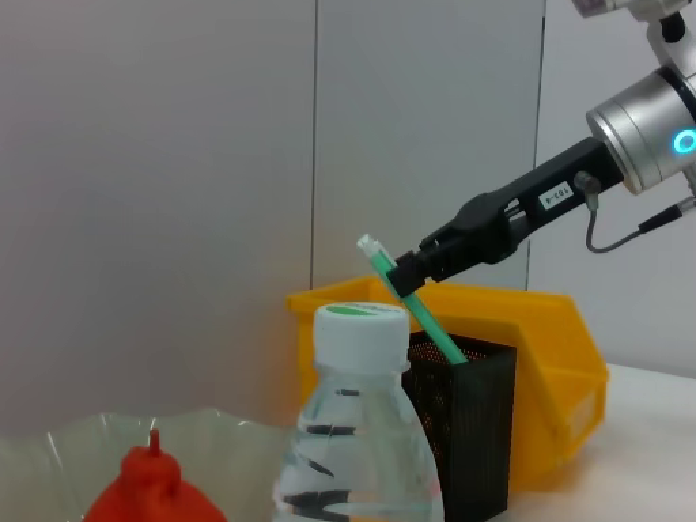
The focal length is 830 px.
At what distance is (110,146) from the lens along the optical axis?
20.86 inches

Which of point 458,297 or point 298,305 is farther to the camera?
point 458,297

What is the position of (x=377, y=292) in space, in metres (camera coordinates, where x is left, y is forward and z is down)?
(-0.026, 0.739, 0.029)

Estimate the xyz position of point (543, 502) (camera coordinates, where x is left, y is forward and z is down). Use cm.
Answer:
(-13.2, 56.5, 16.4)

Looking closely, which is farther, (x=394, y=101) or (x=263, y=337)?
(x=394, y=101)

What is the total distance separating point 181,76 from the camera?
1.863ft

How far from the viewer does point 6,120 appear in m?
0.475

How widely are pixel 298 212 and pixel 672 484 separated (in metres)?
0.347

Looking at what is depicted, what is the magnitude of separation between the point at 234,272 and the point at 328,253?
0.365 ft

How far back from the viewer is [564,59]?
3.180 ft

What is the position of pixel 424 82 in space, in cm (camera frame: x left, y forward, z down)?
(-7.4, 80.2, -17.2)

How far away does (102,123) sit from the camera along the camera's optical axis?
1.718 feet

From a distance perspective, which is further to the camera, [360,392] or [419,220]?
[419,220]

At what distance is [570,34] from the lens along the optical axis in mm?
963

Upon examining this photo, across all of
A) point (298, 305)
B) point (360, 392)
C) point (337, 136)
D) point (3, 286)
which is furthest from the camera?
point (337, 136)

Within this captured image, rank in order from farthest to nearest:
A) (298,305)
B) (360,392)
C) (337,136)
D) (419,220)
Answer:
(419,220)
(337,136)
(298,305)
(360,392)

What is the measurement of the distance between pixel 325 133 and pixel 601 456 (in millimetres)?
342

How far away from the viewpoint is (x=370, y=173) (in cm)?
74.7

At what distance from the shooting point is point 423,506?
269mm

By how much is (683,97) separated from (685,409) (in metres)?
0.408

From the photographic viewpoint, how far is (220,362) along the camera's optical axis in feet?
2.056

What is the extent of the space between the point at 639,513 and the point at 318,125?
0.378 metres

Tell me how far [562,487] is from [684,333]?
0.407 m
